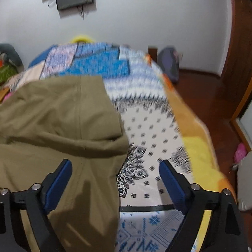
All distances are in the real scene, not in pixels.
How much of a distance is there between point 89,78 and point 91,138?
0.215 metres

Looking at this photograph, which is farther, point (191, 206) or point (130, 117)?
point (130, 117)

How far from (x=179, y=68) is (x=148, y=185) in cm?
182.1

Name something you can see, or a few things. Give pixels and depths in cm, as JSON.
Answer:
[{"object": "pants", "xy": [48, 136], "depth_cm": 14.7}, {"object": "bedspread", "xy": [155, 140], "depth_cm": 19.4}]

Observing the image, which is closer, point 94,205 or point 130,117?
point 94,205

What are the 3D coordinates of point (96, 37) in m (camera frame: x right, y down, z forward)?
(-0.318, -1.022, 1.132)

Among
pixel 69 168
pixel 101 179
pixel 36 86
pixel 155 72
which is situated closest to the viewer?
pixel 69 168

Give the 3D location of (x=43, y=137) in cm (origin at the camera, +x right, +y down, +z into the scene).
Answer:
(-11.7, 1.5, 14.7)

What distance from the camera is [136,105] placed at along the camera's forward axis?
24.9 cm

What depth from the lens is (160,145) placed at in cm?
18.8

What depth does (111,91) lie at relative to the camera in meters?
0.288

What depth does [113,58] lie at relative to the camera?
0.421 meters

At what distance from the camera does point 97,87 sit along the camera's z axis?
278 millimetres

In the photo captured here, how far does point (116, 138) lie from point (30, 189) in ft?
0.418

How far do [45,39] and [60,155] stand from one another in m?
1.619

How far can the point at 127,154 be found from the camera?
0.592 feet

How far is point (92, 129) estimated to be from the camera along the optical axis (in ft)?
0.545

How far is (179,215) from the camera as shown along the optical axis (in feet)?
0.368
